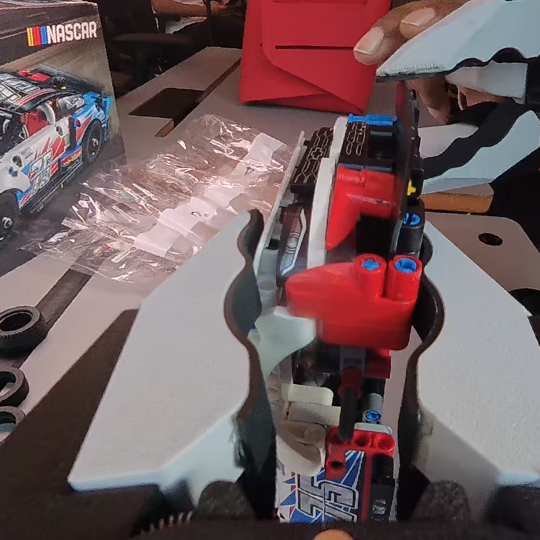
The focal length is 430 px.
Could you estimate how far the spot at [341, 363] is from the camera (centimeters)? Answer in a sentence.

The camera is separated from the spot at [341, 363] by 11.6cm.

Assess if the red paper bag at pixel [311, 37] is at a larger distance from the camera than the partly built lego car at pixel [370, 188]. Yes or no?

Yes

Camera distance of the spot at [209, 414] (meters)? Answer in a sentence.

The estimated depth of the spot at [209, 414] from the camera is 0.074m.

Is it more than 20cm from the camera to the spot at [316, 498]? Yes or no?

No

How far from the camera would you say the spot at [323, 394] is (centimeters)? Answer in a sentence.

From the viewpoint of this photo, the spot at [323, 394] is 13.4cm away.

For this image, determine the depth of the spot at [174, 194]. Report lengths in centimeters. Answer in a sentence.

The camera sees the spot at [174, 194] at a depth of 61.0cm.

